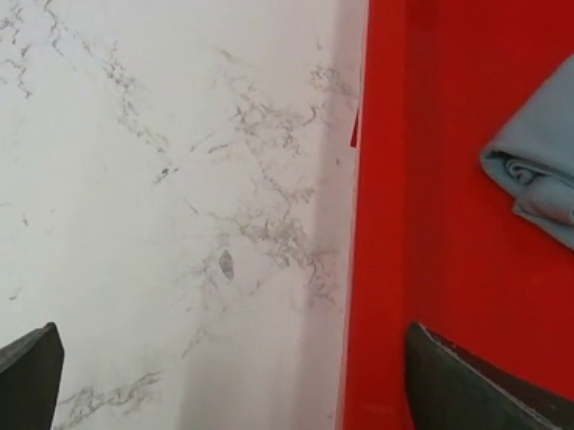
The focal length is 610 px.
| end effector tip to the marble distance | 20.1 cm |
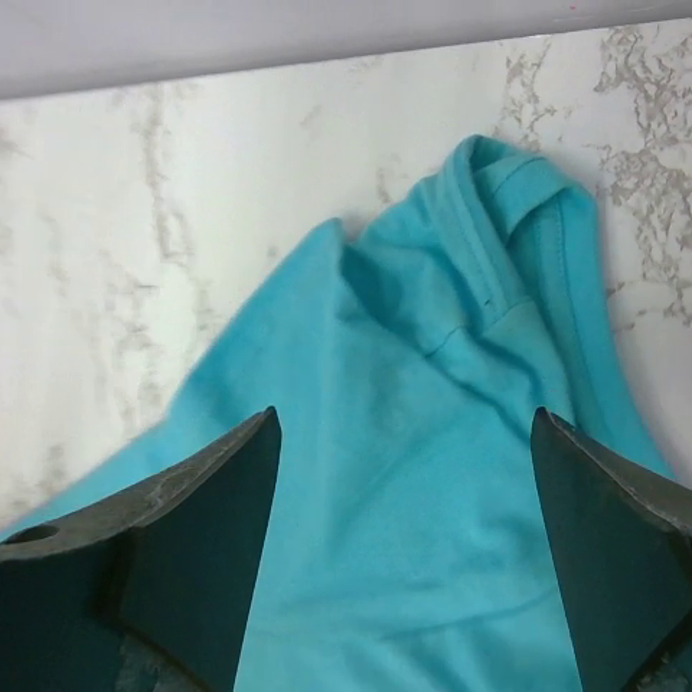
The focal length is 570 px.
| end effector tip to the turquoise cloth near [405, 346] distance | 7.1 cm |
